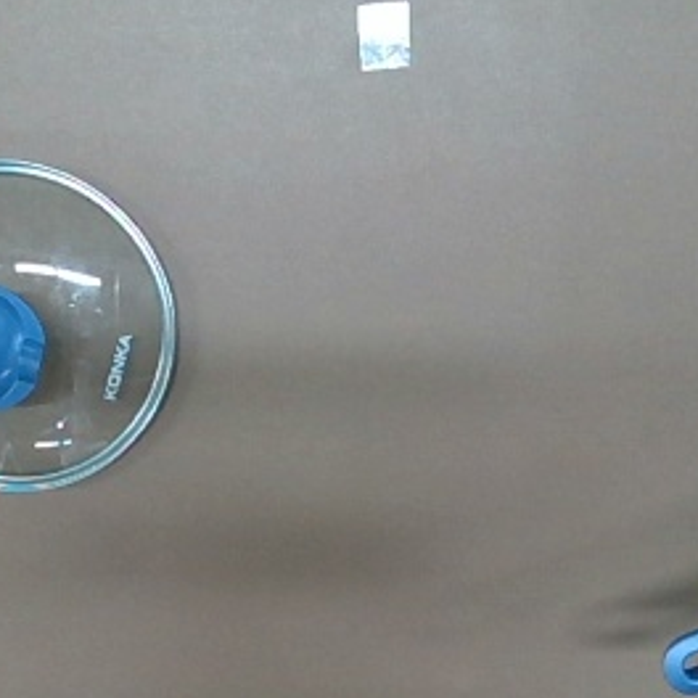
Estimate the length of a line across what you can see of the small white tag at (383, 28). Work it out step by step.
Physical span ≈ 3.1 cm
Edges: (381, 5), (387, 70)
Apparent span = √((387 - 381)² + (70 - 5)²) = 65 px
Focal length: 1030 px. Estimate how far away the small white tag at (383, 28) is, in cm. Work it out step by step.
Depth = focal length · physical span / apparent span = 1030 · 3.1 / 65 = 49.1 cm
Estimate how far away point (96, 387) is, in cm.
53.5
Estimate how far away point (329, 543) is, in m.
0.561
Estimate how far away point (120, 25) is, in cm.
49.3
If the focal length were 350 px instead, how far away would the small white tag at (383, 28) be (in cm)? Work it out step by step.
Depth = focal length · physical span / apparent span = 350 · 3.1 / 65 = 16.7 cm
